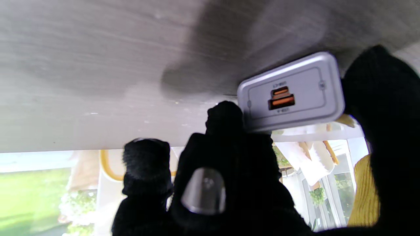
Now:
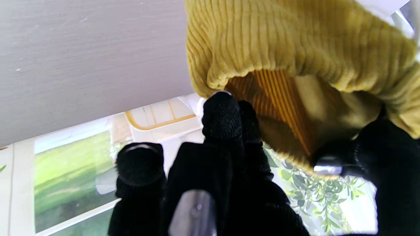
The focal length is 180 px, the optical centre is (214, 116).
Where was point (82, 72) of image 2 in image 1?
[63, 133]
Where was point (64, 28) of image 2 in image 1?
[57, 112]
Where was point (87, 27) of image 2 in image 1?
[95, 115]
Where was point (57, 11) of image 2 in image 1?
[55, 103]
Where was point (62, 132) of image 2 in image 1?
[6, 154]
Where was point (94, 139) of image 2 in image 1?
[46, 176]
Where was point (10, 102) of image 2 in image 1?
out of view
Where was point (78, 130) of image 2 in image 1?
[29, 157]
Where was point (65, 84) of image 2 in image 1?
[30, 136]
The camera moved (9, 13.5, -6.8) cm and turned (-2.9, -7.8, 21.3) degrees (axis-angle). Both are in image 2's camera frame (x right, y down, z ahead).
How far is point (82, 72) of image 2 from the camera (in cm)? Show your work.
Same point in image 1: (63, 133)
Lens distortion: small
Without the rotation = (63, 133) rotated by (2.9, 7.8, -21.3) degrees = (114, 167)
Disparity in y = 167 - 72 = 95 px
Pixels from centre = 167 - 116 = 51 px
Depth = (focal length · move down - pixels from centre · move ahead) / disparity = (180 · 13.5 - 51 · (-6.8)) / 95 = (2430 - (-346.8)) / 95 = 2776.8 / 95 = 29.2 cm
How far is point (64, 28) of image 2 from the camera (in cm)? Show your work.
Same point in image 1: (57, 112)
Lens distortion: small
Without the rotation = (57, 112) rotated by (2.9, 7.8, -21.3) degrees = (102, 151)
Disparity in y = 151 - 28 = 123 px
Pixels from centre = 151 - 116 = 35 px
Depth = (focal length · move down - pixels from centre · move ahead) / disparity = (180 · 13.5 - 35 · (-6.8)) / 123 = (2430 - (-238)) / 123 = 2668 / 123 = 21.7 cm
